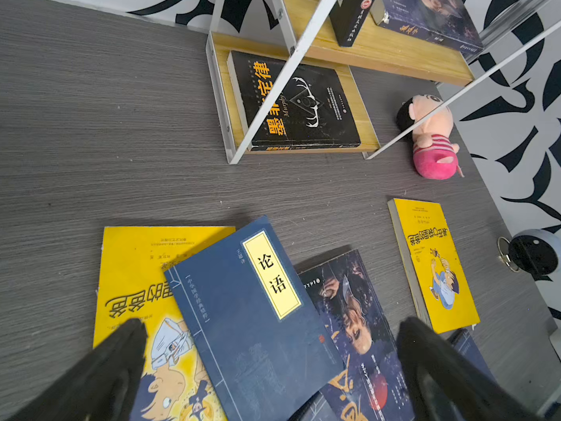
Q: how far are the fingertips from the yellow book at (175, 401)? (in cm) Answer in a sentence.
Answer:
Distance from the claw tips to the yellow book at (175, 401) is estimated at 22.8cm.
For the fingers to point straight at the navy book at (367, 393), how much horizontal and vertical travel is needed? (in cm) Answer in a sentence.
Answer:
Along its own axes, the gripper should go toward the navy book at (367, 393) by 12.3cm right and 28.0cm down.
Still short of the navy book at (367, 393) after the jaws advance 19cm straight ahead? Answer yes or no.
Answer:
no
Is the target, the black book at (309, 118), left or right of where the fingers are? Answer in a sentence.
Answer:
Horizontally, the black book at (309, 118) is offset from the gripper to the right.
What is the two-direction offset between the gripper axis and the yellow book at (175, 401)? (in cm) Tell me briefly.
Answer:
It's 8.8cm left and 19.6cm down.
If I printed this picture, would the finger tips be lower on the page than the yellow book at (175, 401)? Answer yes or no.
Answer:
No.
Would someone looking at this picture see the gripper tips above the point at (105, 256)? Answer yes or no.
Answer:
No.
